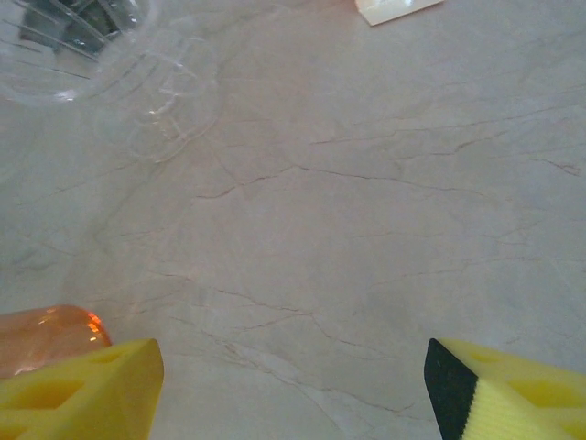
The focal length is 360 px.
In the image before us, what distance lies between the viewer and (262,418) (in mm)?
186

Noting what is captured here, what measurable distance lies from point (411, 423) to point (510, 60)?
201mm

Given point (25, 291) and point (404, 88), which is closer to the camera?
point (404, 88)

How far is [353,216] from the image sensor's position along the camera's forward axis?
0.658 feet

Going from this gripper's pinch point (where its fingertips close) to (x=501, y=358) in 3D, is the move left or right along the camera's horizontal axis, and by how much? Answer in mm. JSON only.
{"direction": "right", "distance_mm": 44}

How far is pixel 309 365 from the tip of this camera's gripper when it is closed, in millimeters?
103

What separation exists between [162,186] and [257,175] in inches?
2.58

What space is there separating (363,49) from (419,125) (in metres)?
0.06

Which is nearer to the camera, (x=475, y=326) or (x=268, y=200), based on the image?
(x=475, y=326)

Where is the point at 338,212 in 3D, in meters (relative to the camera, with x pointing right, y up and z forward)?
(0.028, 0.005, 0.203)

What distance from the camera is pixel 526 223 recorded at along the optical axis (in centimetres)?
17.9

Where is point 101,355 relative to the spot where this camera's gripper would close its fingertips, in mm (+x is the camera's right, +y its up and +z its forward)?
(-44, 5, -12)

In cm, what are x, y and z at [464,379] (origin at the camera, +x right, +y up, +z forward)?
(3.7, -3.3, 7.4)

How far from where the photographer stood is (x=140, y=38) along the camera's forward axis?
272 mm

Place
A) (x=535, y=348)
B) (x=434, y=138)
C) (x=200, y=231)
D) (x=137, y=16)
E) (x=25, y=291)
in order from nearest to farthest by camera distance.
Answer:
1. (x=535, y=348)
2. (x=434, y=138)
3. (x=200, y=231)
4. (x=25, y=291)
5. (x=137, y=16)

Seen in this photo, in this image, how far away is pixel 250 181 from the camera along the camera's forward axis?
8.69 inches

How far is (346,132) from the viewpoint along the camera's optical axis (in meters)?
0.21

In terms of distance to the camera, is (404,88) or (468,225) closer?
(468,225)

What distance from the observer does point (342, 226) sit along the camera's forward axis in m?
0.20

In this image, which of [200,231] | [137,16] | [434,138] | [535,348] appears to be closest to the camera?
[535,348]

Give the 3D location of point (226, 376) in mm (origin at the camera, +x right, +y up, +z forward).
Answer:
(-34, -85, 196)

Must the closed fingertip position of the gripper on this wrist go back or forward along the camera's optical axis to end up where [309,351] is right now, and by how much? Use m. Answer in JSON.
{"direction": "forward", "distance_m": 0.096}

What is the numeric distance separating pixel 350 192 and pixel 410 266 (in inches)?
2.04

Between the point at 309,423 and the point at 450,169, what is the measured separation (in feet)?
0.50

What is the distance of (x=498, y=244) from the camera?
0.590 feet

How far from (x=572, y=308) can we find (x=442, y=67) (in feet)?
0.47

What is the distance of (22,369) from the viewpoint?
0.22 meters
